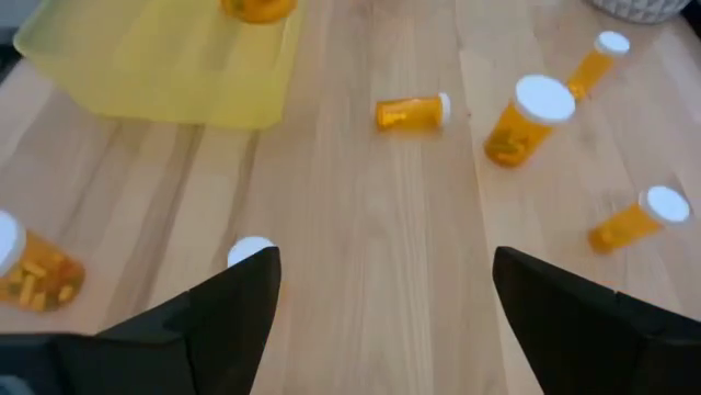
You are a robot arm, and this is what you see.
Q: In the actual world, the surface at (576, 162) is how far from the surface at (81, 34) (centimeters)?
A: 43.9 cm
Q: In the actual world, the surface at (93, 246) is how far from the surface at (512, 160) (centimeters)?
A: 32.6 cm
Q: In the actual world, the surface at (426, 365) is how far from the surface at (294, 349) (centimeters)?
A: 8.4 cm
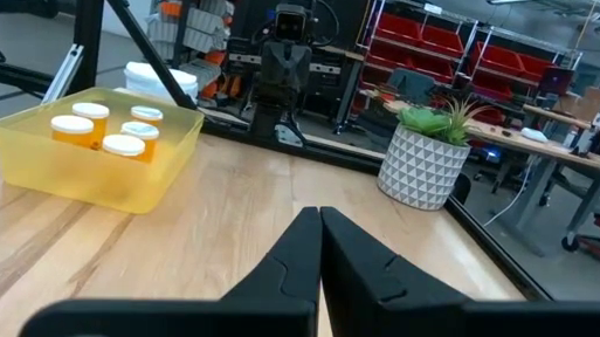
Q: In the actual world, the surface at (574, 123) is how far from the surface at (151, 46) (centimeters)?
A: 321.8 cm
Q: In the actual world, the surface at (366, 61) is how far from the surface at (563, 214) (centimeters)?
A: 241.7 cm
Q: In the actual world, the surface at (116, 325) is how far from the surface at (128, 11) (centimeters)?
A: 74.4 cm
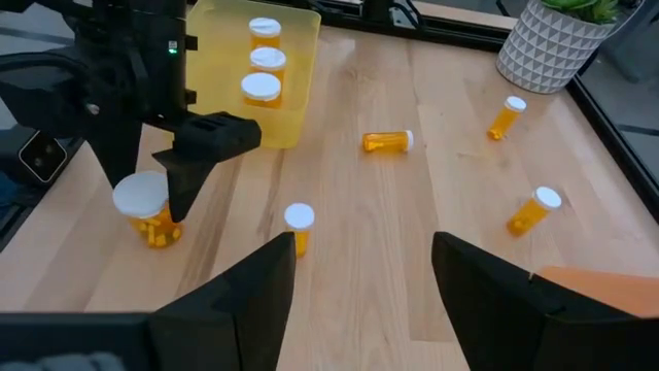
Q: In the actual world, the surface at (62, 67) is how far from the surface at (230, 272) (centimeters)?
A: 20.7 cm
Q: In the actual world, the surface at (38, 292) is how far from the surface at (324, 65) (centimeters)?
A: 46.1 cm
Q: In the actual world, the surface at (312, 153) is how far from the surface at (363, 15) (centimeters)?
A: 36.2 cm
